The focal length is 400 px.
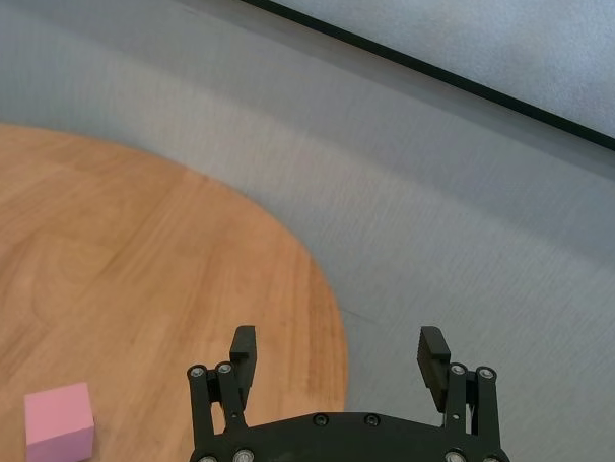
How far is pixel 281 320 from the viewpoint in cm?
37.9

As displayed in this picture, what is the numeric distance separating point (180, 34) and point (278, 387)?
1.508 ft

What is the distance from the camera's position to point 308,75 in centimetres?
50.2

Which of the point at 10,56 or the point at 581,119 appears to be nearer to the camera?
the point at 581,119

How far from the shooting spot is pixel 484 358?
1.949 ft

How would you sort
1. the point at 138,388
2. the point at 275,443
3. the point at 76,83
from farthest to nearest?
the point at 76,83 > the point at 138,388 > the point at 275,443

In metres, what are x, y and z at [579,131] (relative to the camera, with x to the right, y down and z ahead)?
(0.293, -0.107, 0.423)

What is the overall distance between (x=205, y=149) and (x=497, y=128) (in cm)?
38.9

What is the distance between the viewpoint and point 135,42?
1.789 ft

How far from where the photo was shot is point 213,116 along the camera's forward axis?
21.97 inches

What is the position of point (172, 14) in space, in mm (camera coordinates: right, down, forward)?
(-176, -280, 517)

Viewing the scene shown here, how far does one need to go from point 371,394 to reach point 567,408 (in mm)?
294

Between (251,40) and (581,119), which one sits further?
(251,40)

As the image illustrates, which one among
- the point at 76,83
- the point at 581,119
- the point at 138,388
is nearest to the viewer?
the point at 138,388

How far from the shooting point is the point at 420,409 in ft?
2.185

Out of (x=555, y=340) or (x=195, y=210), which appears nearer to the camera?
(x=195, y=210)

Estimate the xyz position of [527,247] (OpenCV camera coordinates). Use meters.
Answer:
(0.285, 0.021, 0.512)

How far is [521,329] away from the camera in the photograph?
559mm

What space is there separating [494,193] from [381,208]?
144 mm

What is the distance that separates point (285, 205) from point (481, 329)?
0.336 metres

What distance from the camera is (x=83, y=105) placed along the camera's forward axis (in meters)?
0.607

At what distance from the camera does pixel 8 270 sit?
1.061 feet

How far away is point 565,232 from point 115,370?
513 millimetres
